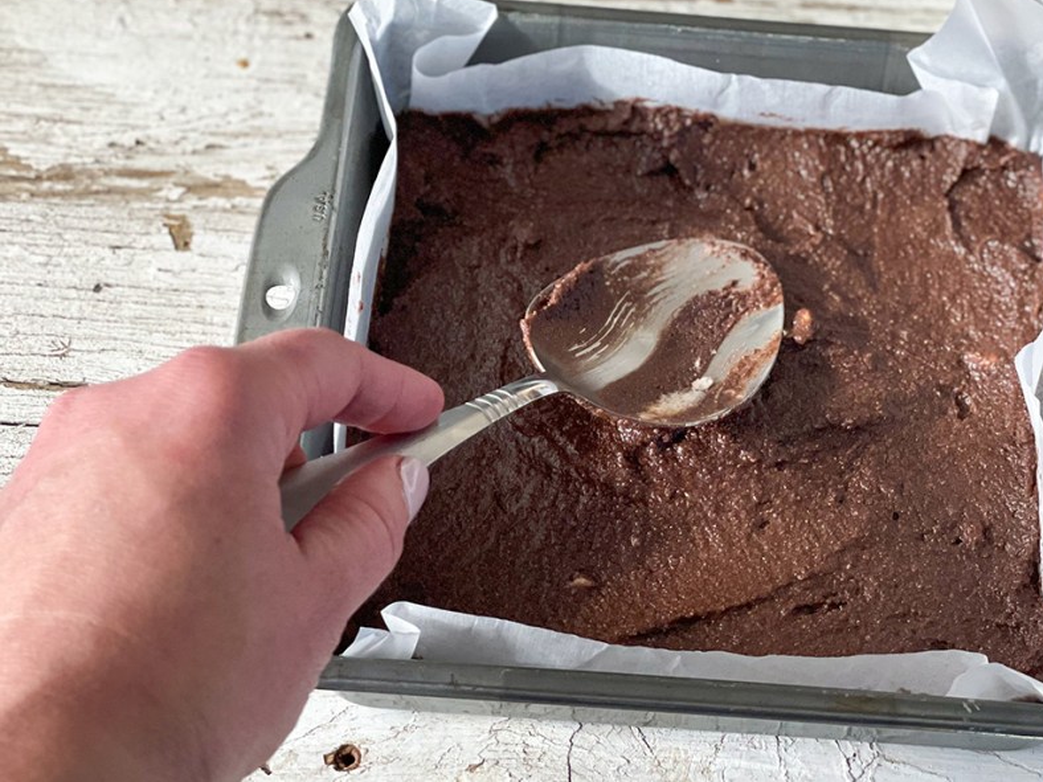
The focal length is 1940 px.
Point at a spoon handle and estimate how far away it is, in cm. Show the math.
Pixel: (410, 443)
Edges: (283, 498), (555, 384)
Span in pixels = √((555 − 283)² + (498 − 384)²) = 295 px
Real span ≈ 7.2 cm
Distance from the camera = focal length × real span / span in pixels = 1940 × 7.2 / 295 = 47.3 cm
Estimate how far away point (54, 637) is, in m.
0.384
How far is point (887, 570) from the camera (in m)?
0.535
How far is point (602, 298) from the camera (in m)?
0.566
